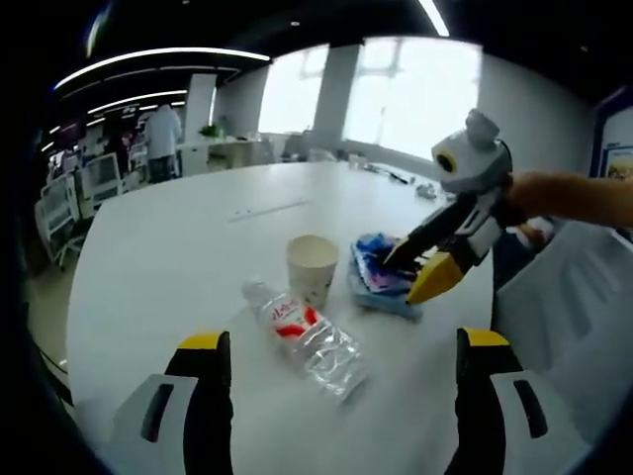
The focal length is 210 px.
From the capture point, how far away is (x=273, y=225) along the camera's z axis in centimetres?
47.1

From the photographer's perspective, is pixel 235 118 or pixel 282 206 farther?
pixel 235 118

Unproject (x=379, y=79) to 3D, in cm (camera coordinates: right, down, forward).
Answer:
(58.2, -226.3, 220.0)

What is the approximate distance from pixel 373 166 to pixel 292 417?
162.8cm

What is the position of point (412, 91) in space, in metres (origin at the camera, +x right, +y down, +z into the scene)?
(0.962, -1.932, 2.020)

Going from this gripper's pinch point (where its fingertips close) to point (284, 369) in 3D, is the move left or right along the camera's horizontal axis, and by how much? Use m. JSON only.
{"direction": "left", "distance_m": 0.054}

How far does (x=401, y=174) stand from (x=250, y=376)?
169.6cm

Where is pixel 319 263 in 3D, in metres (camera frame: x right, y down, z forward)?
(-0.021, 0.024, 0.255)

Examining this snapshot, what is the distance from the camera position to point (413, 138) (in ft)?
7.42

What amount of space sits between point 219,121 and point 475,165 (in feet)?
21.12

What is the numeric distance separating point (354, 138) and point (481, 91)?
1905 millimetres

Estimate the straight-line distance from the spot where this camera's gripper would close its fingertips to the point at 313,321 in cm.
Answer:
7.6

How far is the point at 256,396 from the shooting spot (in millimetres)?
156

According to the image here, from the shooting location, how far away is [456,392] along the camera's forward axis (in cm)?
17.6

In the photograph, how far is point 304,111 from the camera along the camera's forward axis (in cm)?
312.5

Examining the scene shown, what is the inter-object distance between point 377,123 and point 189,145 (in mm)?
2608

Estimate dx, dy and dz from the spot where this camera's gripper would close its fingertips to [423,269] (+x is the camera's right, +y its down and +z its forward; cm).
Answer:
(7.2, -3.0, 3.4)

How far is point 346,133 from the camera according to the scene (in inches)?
110.74

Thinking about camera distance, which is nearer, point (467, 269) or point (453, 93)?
point (467, 269)

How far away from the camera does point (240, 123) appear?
13.422ft

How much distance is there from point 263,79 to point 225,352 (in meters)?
5.19

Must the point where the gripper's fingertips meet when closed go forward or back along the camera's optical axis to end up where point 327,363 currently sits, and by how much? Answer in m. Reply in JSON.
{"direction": "forward", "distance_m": 0.053}

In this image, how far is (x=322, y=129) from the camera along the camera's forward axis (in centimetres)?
301.4

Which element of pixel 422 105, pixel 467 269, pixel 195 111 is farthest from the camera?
pixel 195 111

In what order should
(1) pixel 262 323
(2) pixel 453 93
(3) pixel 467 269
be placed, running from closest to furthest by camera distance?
(3) pixel 467 269, (1) pixel 262 323, (2) pixel 453 93

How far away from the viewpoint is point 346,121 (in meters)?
2.73

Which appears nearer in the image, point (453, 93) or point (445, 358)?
point (445, 358)
